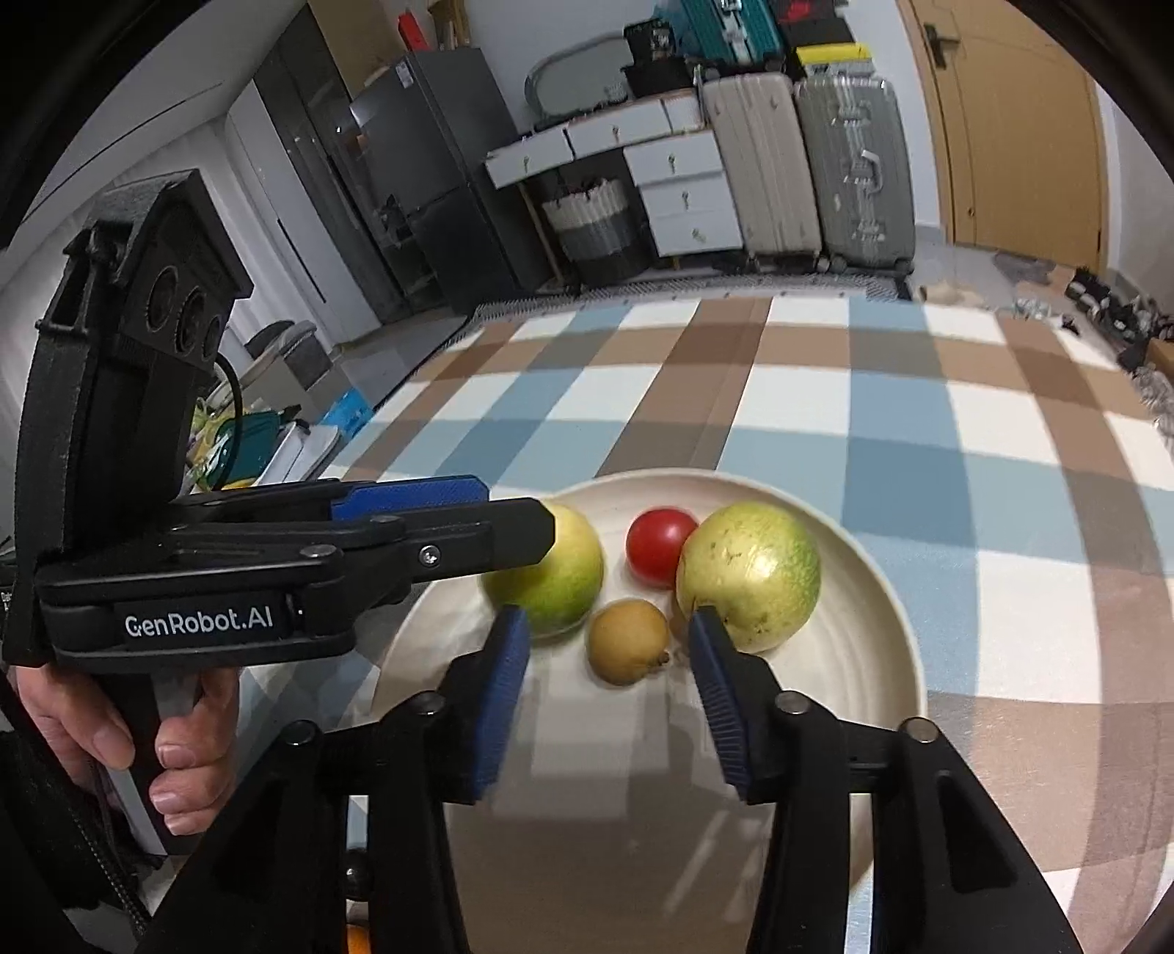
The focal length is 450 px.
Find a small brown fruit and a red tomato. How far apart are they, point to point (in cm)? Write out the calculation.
Small brown fruit: at (628, 641), depth ≈ 14.5 cm
Red tomato: at (659, 544), depth ≈ 16.4 cm
Difference in the image plane ≈ 3.3 cm
Depth difference = 16.4 - 14.5 = 1.9 cm
Distance = √(difference in the image plane² + depth difference²) = √(3.3² + 1.9²) = 3.8 cm
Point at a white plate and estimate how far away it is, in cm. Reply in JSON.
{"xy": [866, 661], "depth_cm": 12.6}
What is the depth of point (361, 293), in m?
2.463
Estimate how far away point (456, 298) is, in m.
2.110
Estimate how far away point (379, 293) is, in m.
2.436
